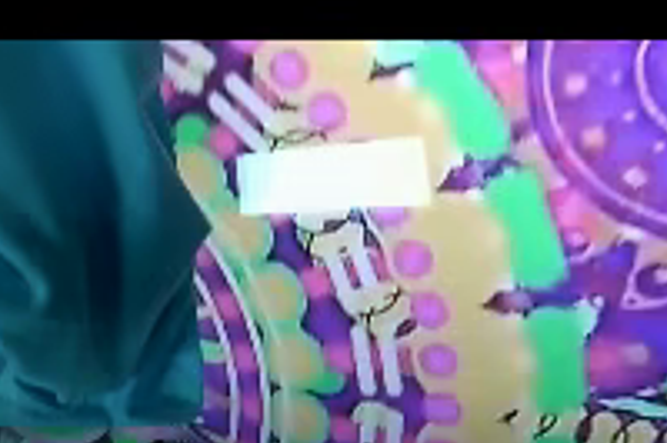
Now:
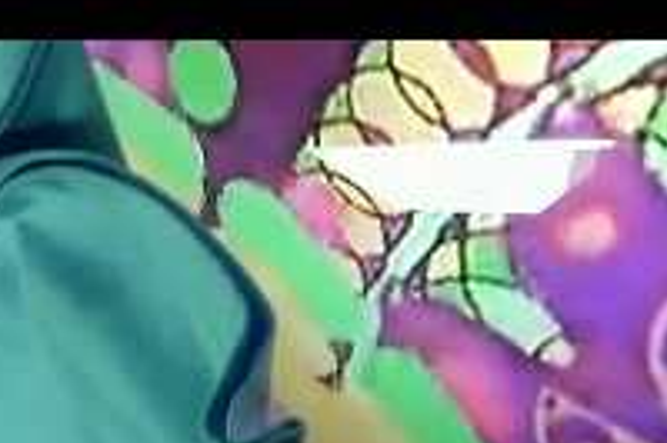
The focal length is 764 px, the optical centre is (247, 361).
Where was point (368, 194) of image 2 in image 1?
out of view
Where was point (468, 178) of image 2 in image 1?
out of view
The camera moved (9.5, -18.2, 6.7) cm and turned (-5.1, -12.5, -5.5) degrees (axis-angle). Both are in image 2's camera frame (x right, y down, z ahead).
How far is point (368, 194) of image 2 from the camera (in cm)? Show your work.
Same point in image 1: out of view, so can't triangulate
Depth by eye: about 18.7 cm
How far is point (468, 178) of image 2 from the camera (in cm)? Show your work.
Same point in image 1: out of view, so can't triangulate
Depth by eye: about 17.1 cm
